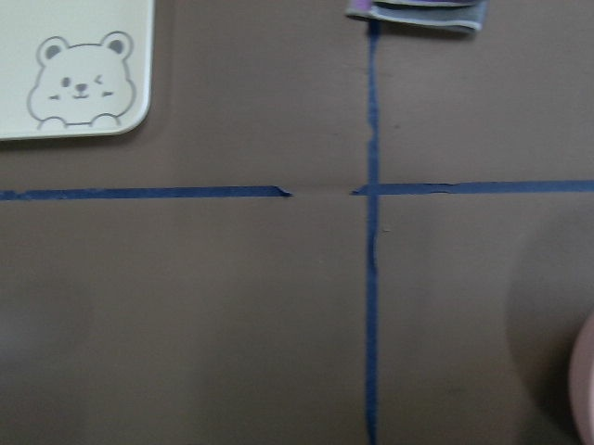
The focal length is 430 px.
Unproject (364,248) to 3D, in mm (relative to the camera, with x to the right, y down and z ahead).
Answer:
(58, 25, 378)

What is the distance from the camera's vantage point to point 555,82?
37.7 centimetres

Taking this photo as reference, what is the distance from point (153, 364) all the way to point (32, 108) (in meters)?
0.284

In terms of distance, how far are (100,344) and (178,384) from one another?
0.083 meters

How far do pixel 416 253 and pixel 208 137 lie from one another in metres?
0.219

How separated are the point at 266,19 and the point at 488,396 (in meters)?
0.393

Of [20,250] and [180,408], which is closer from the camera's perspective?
[180,408]

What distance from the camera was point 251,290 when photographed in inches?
15.17

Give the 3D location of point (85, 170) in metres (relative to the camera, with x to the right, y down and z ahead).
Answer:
(-0.207, -0.050, 0.418)

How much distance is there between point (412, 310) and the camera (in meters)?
0.367

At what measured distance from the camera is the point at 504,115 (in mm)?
379

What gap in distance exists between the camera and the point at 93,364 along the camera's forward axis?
15.49 inches

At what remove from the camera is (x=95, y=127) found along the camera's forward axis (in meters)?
0.421

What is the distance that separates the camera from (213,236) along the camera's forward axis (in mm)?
395

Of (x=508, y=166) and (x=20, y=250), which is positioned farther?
(x=20, y=250)

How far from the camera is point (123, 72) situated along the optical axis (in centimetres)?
42.5

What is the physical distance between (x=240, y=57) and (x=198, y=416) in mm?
334

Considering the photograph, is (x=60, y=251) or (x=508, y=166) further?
(x=60, y=251)

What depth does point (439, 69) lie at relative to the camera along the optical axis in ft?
1.280

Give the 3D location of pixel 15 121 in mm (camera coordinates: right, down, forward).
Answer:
(-286, -101, 432)

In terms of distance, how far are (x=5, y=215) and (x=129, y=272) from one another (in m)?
0.144
